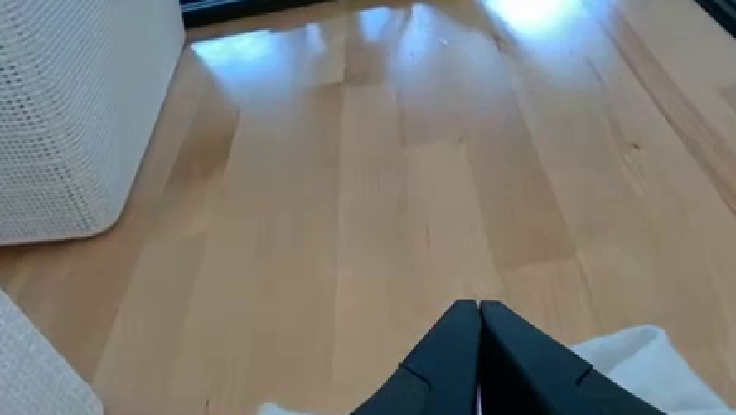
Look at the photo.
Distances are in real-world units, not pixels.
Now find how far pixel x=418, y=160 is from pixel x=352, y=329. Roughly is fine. 15 cm.
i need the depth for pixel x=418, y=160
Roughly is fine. 40 cm.
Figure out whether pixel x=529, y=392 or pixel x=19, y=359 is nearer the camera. Pixel x=529, y=392.
